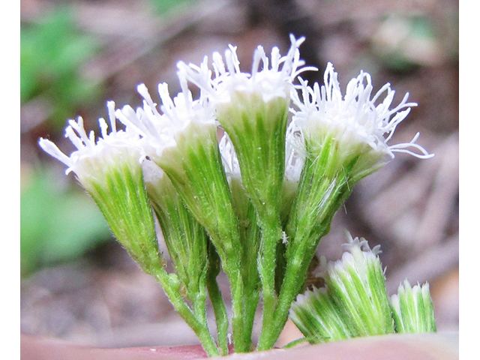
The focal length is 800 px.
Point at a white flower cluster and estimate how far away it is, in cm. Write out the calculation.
Pixel: (268, 87)
Edge pixels: (40, 141), (415, 105)
Size in pixels = sqrt((415 - 40)^2 + (141 - 105)^2) = 377 px
Physical size ≈ 1.6 cm
Depth = focal length * physical size / size in pixels = 800 * 1.6 / 377 = 3.4 cm
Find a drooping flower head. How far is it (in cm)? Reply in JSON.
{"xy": [114, 184], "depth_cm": 3.5}
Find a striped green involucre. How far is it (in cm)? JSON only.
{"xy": [413, 309], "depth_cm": 3.6}
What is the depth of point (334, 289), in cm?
3.6
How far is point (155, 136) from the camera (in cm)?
3.3
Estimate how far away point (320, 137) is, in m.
0.035
